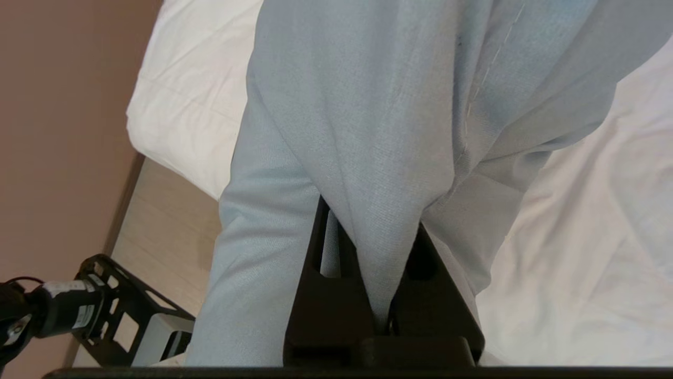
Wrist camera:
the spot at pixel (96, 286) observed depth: 578 millimetres.
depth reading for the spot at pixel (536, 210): 376 millimetres.
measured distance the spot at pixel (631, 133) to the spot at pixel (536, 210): 121 millimetres.
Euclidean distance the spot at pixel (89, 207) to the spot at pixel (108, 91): 454 millimetres.
